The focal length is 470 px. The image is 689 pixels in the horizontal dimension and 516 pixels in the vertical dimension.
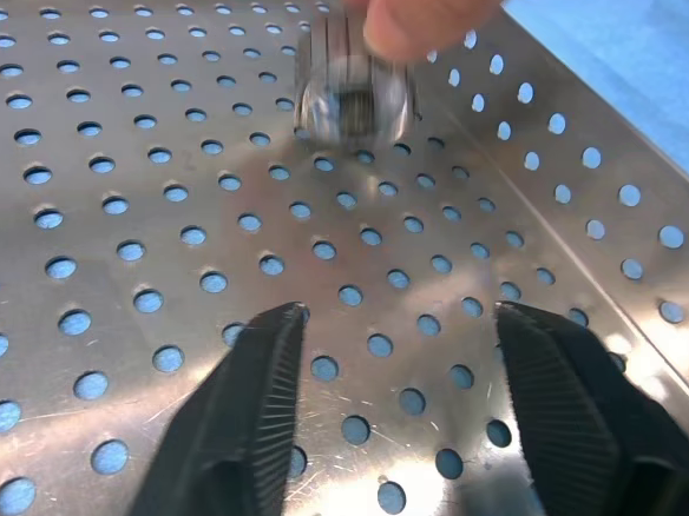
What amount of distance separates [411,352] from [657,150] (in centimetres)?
9.6

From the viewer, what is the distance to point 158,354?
0.355ft

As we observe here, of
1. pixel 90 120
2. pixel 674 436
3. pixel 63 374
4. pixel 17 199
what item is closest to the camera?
pixel 674 436

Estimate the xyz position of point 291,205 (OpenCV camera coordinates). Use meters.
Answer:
(-0.016, -0.016, 0.141)

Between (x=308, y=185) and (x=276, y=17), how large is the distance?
10.0cm

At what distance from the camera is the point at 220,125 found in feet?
0.505

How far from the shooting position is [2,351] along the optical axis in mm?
101

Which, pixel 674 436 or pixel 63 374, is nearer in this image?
pixel 674 436

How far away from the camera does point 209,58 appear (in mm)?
176

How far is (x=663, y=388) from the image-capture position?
0.130 metres

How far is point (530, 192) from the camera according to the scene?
0.163 meters

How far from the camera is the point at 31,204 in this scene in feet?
0.398

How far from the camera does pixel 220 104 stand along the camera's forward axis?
0.160 metres

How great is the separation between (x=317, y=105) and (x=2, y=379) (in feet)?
0.385

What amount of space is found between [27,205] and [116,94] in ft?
0.167

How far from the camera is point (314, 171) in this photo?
0.496 feet

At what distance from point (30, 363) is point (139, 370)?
23mm

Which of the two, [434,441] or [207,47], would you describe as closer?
[434,441]

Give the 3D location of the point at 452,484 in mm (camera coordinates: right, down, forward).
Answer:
(24, 51, 104)

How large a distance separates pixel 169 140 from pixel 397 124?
0.076 m

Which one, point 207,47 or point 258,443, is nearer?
point 258,443

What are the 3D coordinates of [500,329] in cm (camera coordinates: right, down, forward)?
(3.3, 1.5, 9.7)

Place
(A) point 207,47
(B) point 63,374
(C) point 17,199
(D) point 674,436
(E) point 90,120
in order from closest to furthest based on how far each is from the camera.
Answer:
(D) point 674,436, (B) point 63,374, (C) point 17,199, (E) point 90,120, (A) point 207,47
